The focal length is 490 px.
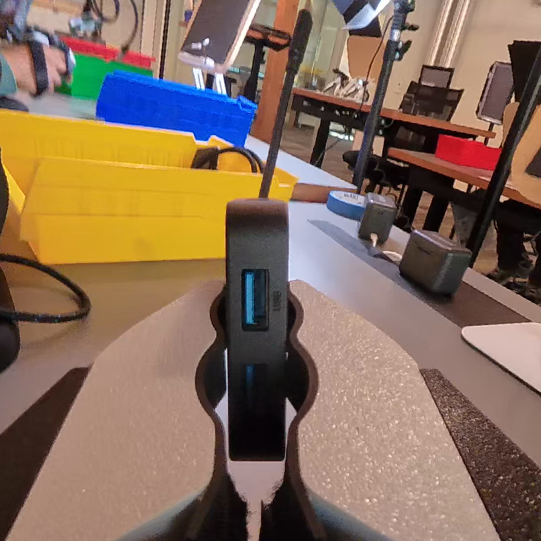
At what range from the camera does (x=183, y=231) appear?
0.525 metres

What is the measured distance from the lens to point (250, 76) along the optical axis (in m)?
4.742

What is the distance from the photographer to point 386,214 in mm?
765

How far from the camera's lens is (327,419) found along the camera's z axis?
3.22 inches

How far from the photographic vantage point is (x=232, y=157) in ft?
2.239

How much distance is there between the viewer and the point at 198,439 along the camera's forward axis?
7.7 centimetres
